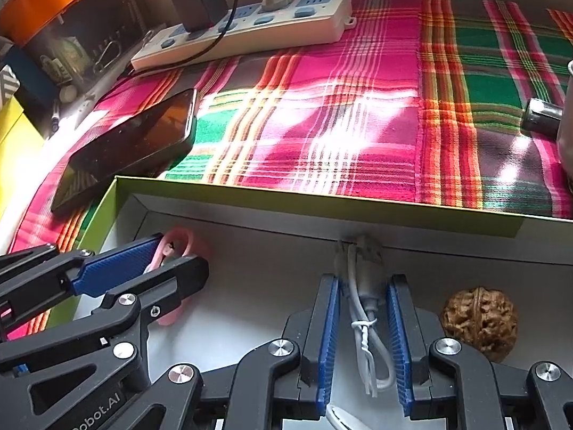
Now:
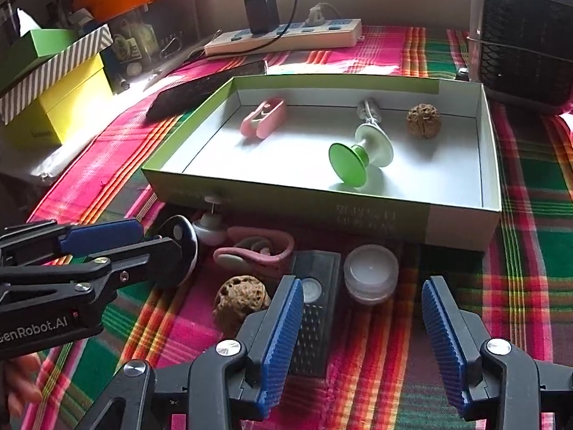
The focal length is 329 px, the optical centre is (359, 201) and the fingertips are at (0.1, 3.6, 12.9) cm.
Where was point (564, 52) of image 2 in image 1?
out of view
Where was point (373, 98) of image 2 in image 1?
[370, 235]
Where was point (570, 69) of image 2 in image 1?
out of view
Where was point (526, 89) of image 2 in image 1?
out of view
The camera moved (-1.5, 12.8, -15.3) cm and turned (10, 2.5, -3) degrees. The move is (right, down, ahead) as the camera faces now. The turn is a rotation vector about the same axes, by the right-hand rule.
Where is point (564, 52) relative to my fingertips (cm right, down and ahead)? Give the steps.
Match in image 1: out of view, so can't triangulate
Estimated depth ≈ 22.5 cm
Right of the camera ≈ 17.9 cm
Down from the camera ≈ -13.1 cm
From the fingertips = (right, down, depth) - fingertips = (17.9, -13.1, 22.5) - (0.1, 3.6, 12.9) = (17.8, -16.7, 9.6) cm
Between the fingers? no
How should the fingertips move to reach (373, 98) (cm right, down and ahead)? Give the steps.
Match in image 1: (370, 235)
Lens distortion: small
Corrected for the turn = (370, 235) rotated by (-10, -2.5, 3) degrees = (352, 295)
Disparity in y = 295 - 98 = 197 px
Pixels from centre = 295 - 201 = 94 px
Depth = (focal length · move down - pixels from centre · move ahead) / disparity = (329 · 12.8 - 94 · (-15.3)) / 197 = (4211.2 - (-1438.2)) / 197 = 5649.4 / 197 = 28.7 cm
Right of the camera ≈ 1.2 cm
Down from the camera ≈ -9.3 cm
From the fingertips = (right, down, depth) - fingertips = (1.2, -9.3, 28.7) - (0.1, 3.6, 12.9) = (1.1, -12.9, 15.8) cm
Between the fingers? no
